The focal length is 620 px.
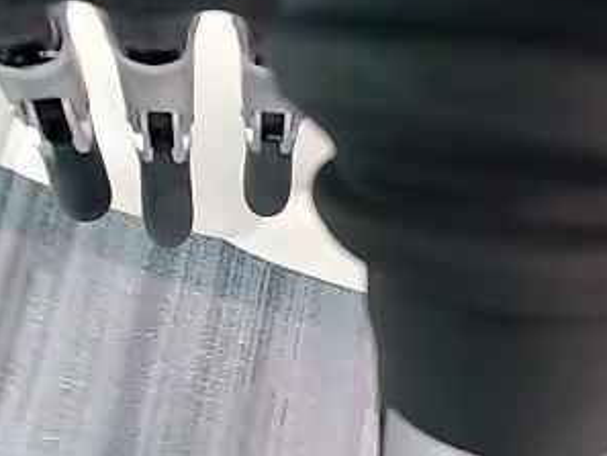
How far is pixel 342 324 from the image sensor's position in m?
0.719

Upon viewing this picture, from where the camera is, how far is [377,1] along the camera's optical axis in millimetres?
55

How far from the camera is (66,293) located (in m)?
0.577

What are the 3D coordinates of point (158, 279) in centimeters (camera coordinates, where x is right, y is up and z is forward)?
(-15.0, -5.2, 62.3)

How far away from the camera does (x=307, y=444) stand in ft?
2.147

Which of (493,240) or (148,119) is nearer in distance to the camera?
(493,240)

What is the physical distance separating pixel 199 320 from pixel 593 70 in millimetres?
603

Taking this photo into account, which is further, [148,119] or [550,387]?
[148,119]

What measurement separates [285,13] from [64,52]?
0.270ft

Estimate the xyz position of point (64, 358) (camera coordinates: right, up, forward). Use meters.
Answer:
(-0.227, -0.122, 0.559)

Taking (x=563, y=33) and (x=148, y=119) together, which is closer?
(x=563, y=33)

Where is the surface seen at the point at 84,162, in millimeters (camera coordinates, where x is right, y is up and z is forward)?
(-57, 16, 162)

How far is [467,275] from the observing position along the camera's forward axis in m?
0.060

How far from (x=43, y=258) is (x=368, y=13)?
58.1 cm

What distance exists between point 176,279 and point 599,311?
598 millimetres

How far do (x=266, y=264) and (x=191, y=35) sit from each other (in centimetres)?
56.1

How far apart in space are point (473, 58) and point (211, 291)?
2.000 ft

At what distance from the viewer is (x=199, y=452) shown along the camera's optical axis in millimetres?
593

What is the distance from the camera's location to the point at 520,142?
0.055m

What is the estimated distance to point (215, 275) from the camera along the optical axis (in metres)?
0.655

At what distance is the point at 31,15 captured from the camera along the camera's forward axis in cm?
8.6
